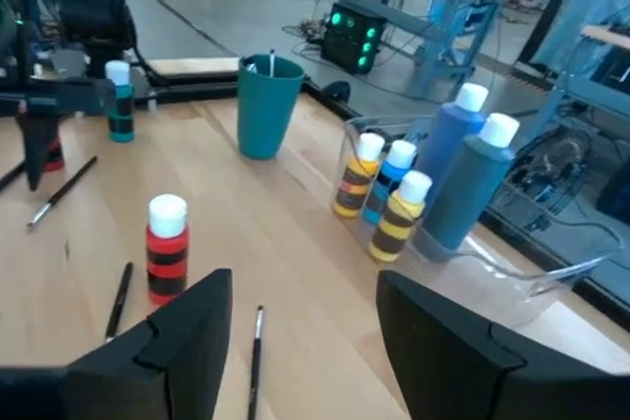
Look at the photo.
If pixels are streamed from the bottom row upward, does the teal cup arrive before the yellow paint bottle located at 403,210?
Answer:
no
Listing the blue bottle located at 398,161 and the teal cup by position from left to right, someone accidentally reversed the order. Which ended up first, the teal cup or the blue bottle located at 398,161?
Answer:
the blue bottle
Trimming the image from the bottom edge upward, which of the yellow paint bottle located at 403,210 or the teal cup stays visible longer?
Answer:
the teal cup
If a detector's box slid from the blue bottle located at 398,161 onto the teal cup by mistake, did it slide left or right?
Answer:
left
